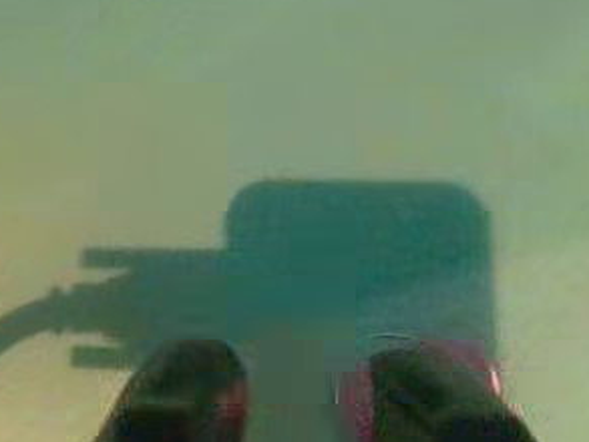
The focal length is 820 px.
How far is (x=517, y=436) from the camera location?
0.077m

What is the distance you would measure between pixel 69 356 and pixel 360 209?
0.187 feet

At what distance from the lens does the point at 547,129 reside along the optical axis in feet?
0.507

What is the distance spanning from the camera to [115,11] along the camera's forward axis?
17.4cm

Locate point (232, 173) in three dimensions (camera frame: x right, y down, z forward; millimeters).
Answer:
(-12, -9, 152)

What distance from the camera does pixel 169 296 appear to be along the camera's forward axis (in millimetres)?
140

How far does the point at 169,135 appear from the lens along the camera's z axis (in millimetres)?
157

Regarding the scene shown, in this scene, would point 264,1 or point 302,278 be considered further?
point 264,1

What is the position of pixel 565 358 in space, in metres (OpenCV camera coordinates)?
(0.045, 0.023, 0.136)

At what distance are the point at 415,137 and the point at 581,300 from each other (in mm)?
41

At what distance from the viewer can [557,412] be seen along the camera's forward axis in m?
0.132

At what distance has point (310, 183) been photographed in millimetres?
150

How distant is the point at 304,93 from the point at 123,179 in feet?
0.126

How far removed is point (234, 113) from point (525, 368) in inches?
2.79

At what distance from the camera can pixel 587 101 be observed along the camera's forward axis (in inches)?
6.20

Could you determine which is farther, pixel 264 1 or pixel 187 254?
pixel 264 1

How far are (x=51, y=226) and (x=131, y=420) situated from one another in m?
0.080

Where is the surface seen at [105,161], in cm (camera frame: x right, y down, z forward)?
(-3.6, -1.1, 15.5)

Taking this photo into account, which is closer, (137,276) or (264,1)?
(137,276)

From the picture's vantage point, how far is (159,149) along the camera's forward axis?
6.11 inches
